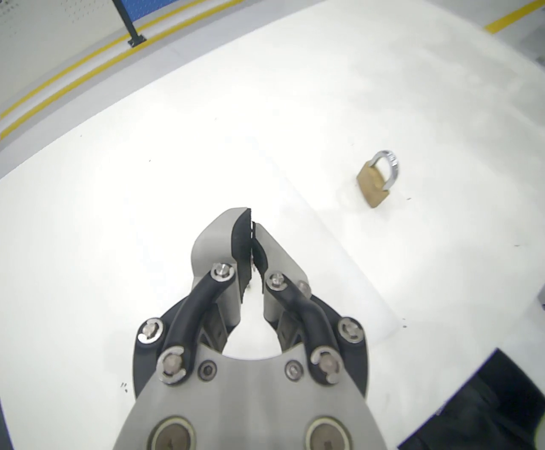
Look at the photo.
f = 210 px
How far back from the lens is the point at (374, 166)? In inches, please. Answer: The point at (374, 166) sits about 8.6 in away.
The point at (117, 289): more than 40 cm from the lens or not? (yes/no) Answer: no
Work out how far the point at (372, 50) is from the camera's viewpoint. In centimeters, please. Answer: 33.7 cm or so.
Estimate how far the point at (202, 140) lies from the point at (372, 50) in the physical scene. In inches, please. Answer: Roughly 13.4 in.
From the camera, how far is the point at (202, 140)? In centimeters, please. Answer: The depth is 29.8 cm.
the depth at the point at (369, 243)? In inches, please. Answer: I'd estimate 8.7 in.
